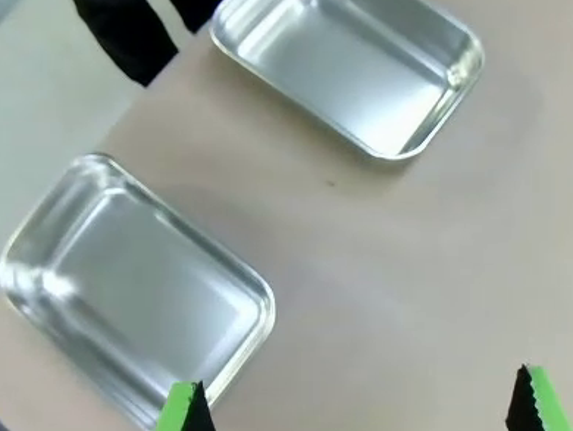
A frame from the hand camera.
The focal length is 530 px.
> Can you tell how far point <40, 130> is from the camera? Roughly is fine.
It's roughly 1.43m from the lens.
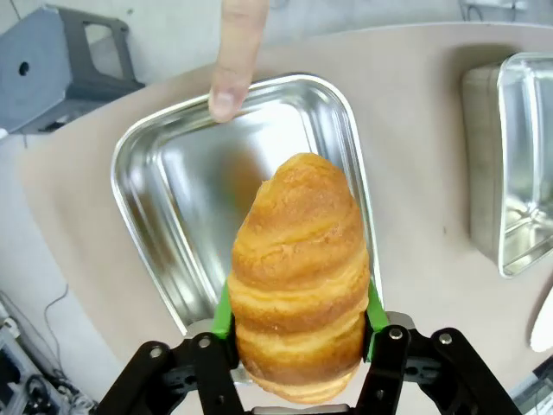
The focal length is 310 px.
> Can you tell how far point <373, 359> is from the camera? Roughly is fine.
It's roughly 0.09m from the lens.
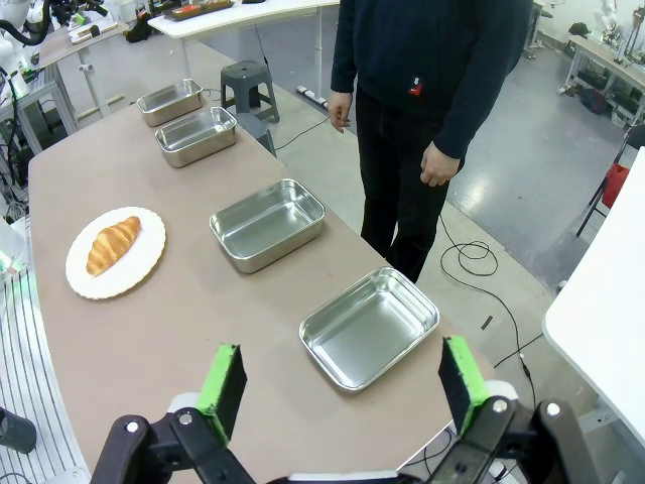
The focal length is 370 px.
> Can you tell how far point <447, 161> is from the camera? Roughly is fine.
It's roughly 0.83m from the lens.
